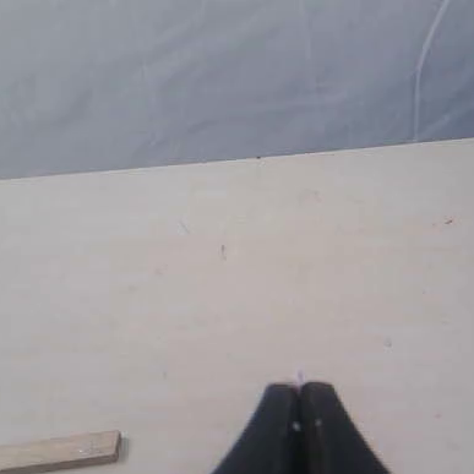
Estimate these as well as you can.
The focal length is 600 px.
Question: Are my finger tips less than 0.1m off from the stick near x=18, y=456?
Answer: No

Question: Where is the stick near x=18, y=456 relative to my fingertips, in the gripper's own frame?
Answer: Left 0.162m, down 0.153m, forward 0.194m

